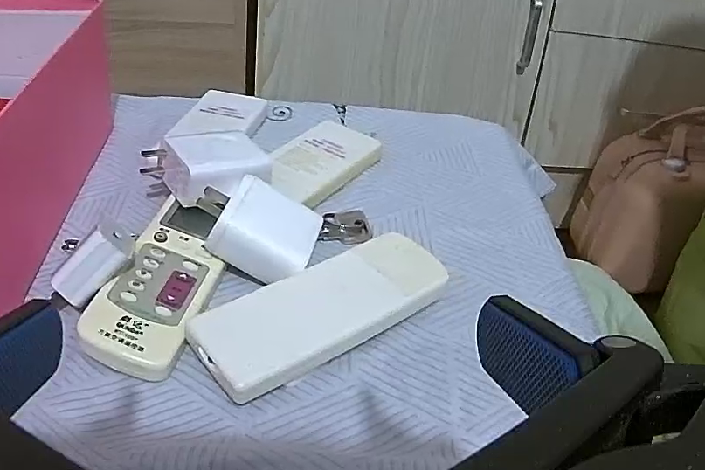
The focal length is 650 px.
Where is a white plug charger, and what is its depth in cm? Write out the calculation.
Position in the image: (268, 231)
Edges: (223, 209), (309, 261)
Size in the image = √((309 - 223)² + (261 - 209)²) = 100 px
Physical size ≈ 5.6 cm
Distance = focal length · physical size / size in the image = 650 · 5.6 / 100 = 36.4 cm
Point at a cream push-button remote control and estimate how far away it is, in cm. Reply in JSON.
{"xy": [150, 296], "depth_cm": 33.5}
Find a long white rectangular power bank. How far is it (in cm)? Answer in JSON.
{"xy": [321, 318], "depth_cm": 32.1}
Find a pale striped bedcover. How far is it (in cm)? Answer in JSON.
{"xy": [364, 427], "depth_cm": 28.7}
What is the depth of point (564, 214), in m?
0.973
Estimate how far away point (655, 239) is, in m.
0.787
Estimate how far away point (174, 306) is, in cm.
33.4
